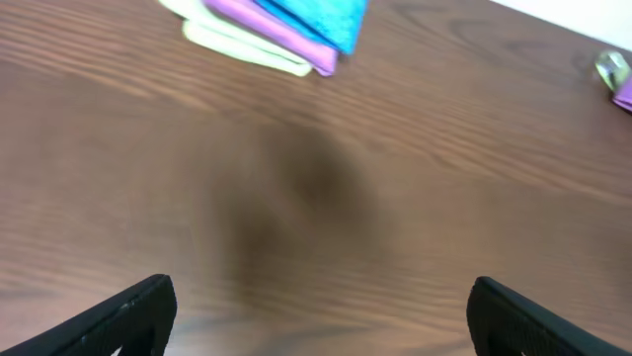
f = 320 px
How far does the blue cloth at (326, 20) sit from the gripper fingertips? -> 28.4 cm
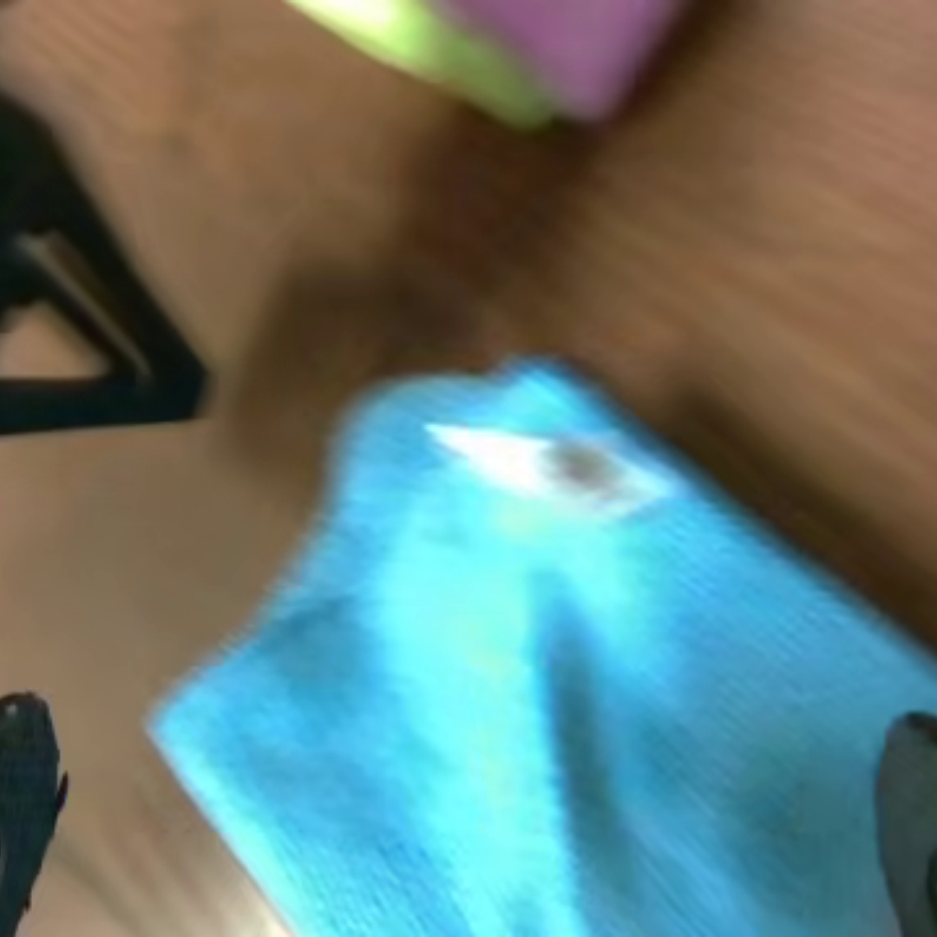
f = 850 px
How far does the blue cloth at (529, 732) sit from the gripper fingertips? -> 10.6 cm
